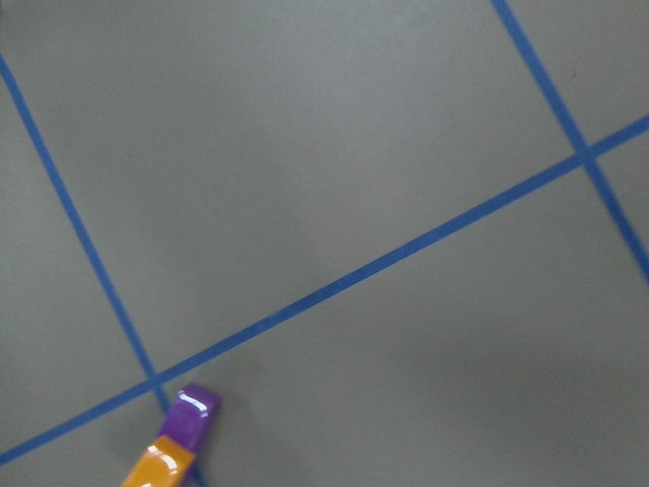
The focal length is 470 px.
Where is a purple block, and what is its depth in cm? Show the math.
Position in the image: (190, 415)
Endpoints: (170, 407), (209, 425)
Apparent size = √((209 − 170)² + (425 − 407)²) = 43 px
Physical size ≈ 3.5 cm
Distance from the camera = focal length × physical size / apparent size = 470 × 3.5 / 43 = 38.3 cm
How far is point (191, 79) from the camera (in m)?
0.404
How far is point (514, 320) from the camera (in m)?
0.360
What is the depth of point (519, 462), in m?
0.359
